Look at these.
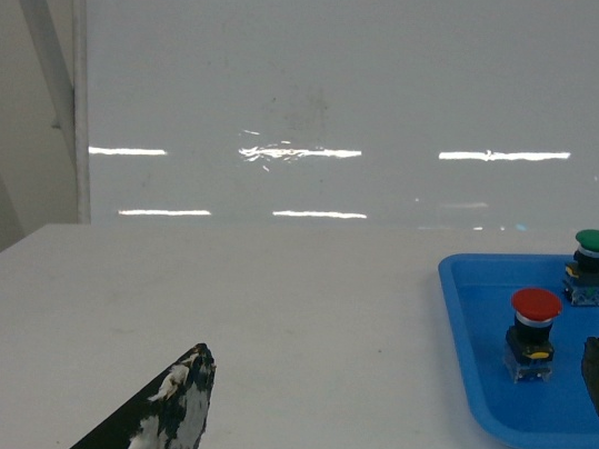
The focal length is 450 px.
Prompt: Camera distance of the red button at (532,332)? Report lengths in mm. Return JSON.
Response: {"estimate_mm": 349}

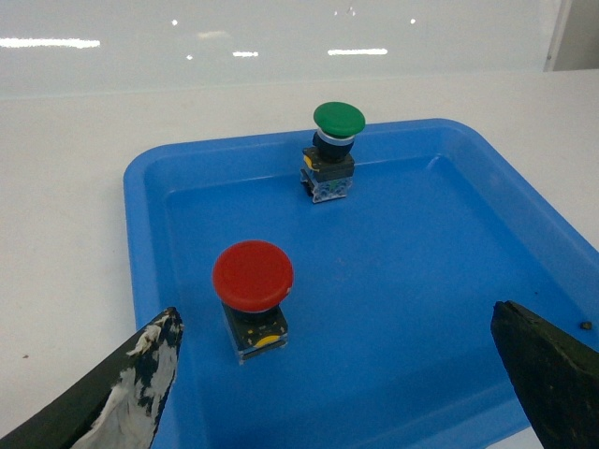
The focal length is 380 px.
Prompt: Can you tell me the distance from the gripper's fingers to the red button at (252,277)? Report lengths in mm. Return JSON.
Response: {"estimate_mm": 83}

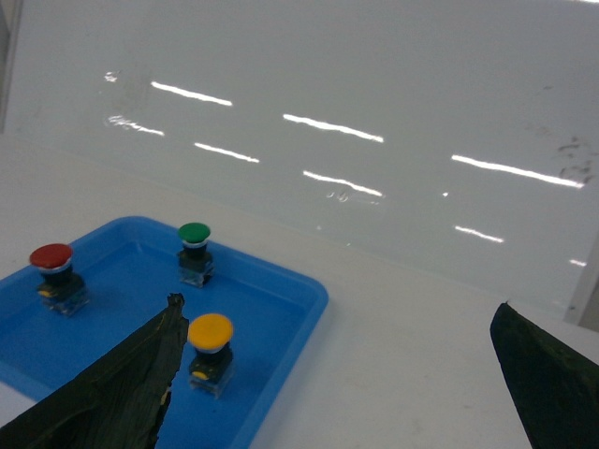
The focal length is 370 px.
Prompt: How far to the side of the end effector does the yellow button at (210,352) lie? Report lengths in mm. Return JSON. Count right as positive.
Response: {"right_mm": -91}

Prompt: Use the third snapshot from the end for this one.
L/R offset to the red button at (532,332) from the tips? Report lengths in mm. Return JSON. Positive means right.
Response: {"right_mm": 126}

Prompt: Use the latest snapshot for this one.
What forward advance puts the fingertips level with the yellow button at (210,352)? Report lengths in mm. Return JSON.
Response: {"estimate_mm": 142}

